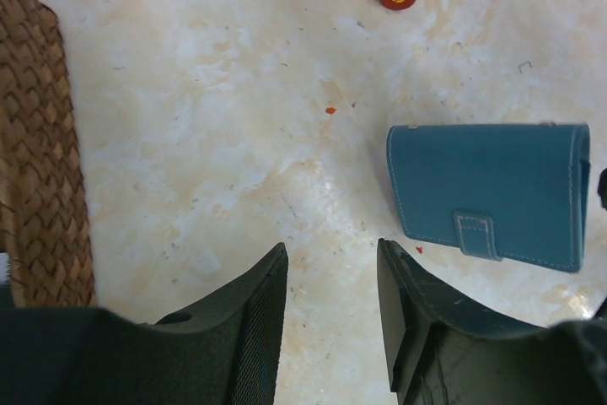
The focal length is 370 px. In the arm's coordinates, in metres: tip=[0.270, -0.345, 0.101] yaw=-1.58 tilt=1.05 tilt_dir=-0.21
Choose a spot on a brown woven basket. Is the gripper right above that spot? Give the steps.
Brown woven basket: at (32, 153)
Where the gripper would land: (294, 252)
Gap right in the image ≈ -0.116 m
Gap up in the image ≈ 0.037 m
Image right, in the arm's axes = (cos(yaw), sin(yaw)) = (cos(-1.58), sin(-1.58)) = (-0.009, -1.000)
Image up, in the arm's axes = (-sin(yaw), cos(yaw)) = (1.000, -0.009)
Move = gap right * image right + gap up * image up = -0.116 * (-0.009, -1.000) + 0.037 * (1.000, -0.009) = (0.038, 0.116) m
Goal = tip + move = (0.270, -0.345) + (0.038, 0.116) = (0.308, -0.229) m
Length of the move = sqrt(0.038^2 + 0.116^2) = 0.122 m
Lined up (within 0.02 m)? 0.122 >= 0.02, so no
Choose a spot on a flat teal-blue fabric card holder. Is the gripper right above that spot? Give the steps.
Flat teal-blue fabric card holder: at (488, 191)
Where the gripper would land: (294, 252)
Gap right in the image ≈ 0.084 m
Gap up in the image ≈ 0.030 m
Image right, in the arm's axes = (cos(yaw), sin(yaw)) = (cos(-1.58), sin(-1.58)) = (-0.009, -1.000)
Image up, in the arm's axes = (-sin(yaw), cos(yaw)) = (1.000, -0.009)
Move = gap right * image right + gap up * image up = 0.084 * (-0.009, -1.000) + 0.030 * (1.000, -0.009) = (0.029, -0.084) m
Goal = tip + move = (0.270, -0.345) + (0.029, -0.084) = (0.299, -0.429) m
Length of the move = sqrt(0.029^2 + (-0.084)^2) = 0.089 m
Lined up (within 0.02 m)? 0.089 >= 0.02, so no
